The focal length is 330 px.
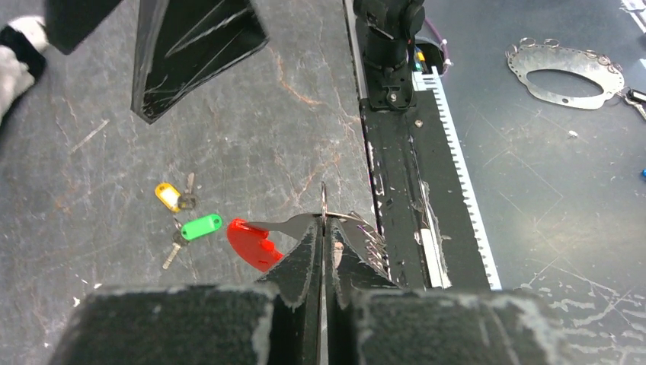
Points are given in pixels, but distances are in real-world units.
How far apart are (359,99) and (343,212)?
0.621ft

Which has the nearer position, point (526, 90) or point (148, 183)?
point (148, 183)

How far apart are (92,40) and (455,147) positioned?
2.007ft

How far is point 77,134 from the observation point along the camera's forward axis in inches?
18.27

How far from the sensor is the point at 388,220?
0.410 meters

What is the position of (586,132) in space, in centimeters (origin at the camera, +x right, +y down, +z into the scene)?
(37.1, -7.3, 46.8)

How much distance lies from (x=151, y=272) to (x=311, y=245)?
0.346 m

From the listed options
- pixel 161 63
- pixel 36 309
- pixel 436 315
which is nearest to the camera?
pixel 436 315

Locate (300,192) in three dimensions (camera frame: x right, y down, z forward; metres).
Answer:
(-0.036, 0.011, 0.427)

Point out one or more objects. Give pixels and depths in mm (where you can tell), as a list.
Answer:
- perforated metal plate (564, 65): 522 mm
- yellow-headed key (167, 195): 419 mm
- keyring (323, 206)

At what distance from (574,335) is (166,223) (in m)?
0.483

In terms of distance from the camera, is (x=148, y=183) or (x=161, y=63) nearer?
(x=161, y=63)

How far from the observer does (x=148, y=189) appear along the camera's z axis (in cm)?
42.7

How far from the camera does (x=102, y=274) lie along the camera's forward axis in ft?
1.246

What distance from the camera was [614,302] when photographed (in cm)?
36.7

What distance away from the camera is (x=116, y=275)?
1.244 feet

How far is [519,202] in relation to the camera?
16.53 inches

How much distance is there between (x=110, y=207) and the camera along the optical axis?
0.416 metres
